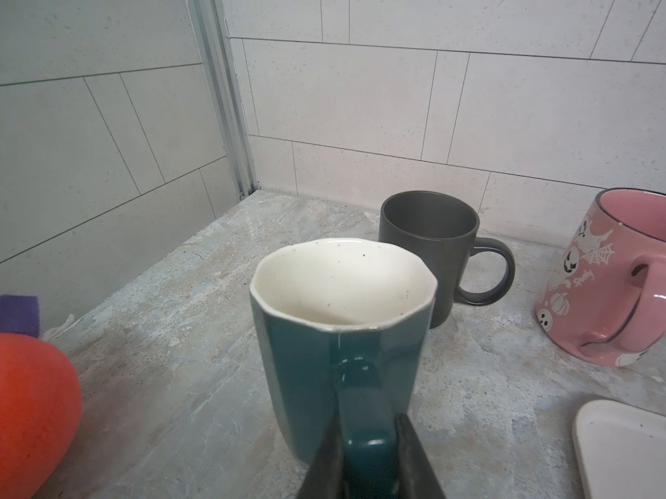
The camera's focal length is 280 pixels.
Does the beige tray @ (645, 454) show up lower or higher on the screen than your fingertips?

lower

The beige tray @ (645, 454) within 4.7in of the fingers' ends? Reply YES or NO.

NO

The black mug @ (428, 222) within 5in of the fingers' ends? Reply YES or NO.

NO

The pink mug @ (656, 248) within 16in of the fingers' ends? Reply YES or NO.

YES

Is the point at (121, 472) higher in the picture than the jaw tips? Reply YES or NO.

NO

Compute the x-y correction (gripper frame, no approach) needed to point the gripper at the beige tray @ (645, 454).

right: 7.3in; down: 4.0in

